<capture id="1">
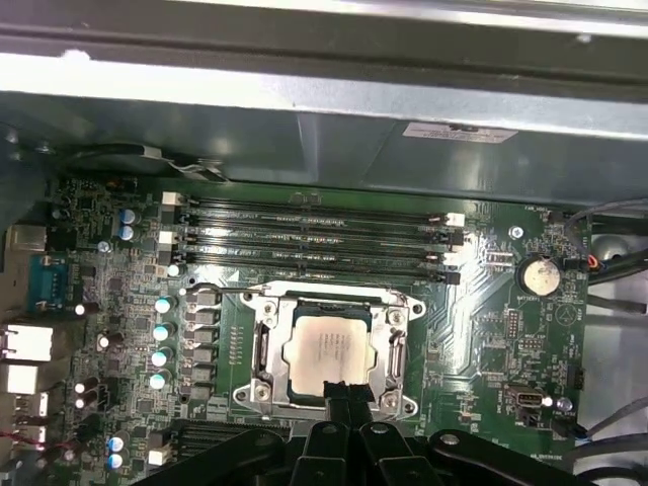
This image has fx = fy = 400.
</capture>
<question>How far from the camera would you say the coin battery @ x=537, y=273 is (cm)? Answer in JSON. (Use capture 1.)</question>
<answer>{"answer_cm": 22.0}</answer>
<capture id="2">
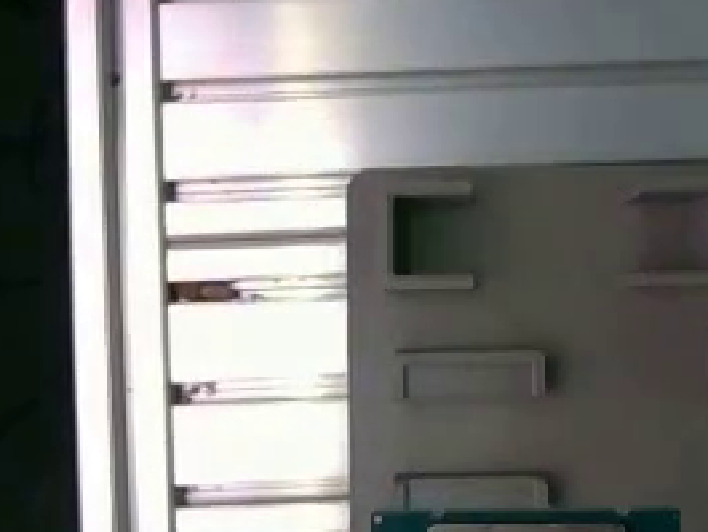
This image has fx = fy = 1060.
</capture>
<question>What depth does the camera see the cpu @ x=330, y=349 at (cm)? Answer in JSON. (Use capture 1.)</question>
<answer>{"answer_cm": 21.7}</answer>
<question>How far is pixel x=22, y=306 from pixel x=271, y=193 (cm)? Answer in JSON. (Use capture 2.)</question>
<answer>{"answer_cm": 91.8}</answer>
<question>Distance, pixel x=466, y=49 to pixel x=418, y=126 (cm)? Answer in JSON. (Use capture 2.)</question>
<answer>{"answer_cm": 3.7}</answer>
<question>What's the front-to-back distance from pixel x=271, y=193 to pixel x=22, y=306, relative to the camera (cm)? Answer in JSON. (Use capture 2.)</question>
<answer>{"answer_cm": 84.6}</answer>
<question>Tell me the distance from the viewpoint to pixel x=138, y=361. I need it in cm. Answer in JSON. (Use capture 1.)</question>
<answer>{"answer_cm": 22.5}</answer>
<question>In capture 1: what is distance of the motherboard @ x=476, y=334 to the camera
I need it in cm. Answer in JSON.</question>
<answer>{"answer_cm": 22.6}</answer>
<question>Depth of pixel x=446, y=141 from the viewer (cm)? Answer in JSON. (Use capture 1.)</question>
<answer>{"answer_cm": 12.6}</answer>
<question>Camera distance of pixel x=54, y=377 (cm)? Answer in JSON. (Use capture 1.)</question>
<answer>{"answer_cm": 21.0}</answer>
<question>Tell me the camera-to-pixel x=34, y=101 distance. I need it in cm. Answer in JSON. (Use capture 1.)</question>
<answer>{"answer_cm": 12.2}</answer>
